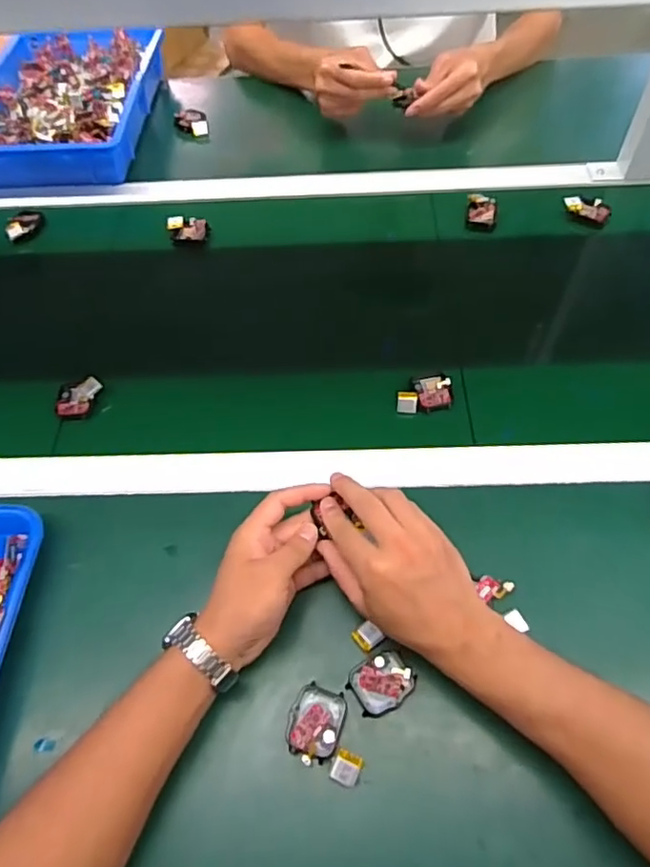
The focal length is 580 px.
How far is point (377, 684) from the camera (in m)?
0.44
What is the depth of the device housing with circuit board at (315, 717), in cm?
43.0
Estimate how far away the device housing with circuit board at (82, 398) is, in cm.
60.0
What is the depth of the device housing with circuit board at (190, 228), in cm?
74.1
